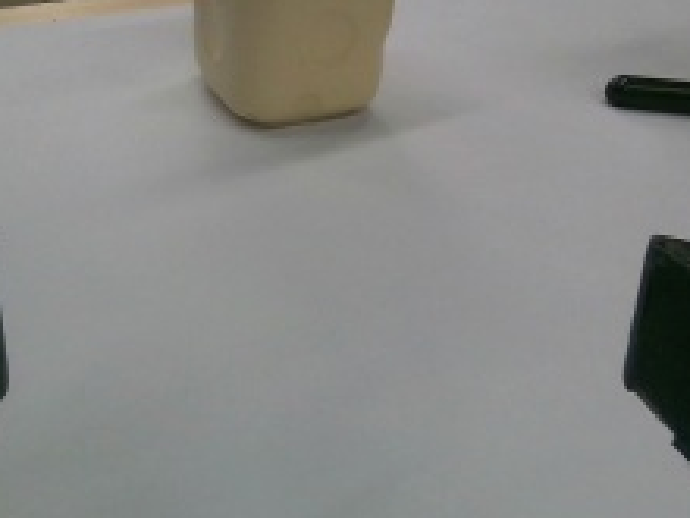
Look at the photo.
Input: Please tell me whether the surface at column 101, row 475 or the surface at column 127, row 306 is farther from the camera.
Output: The surface at column 127, row 306.
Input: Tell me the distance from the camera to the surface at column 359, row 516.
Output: 18.0 cm.
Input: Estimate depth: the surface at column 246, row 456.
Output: 18.7 cm.
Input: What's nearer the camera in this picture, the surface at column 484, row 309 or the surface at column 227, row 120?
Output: The surface at column 484, row 309.
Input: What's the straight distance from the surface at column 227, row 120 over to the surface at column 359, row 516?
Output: 21.2 cm.
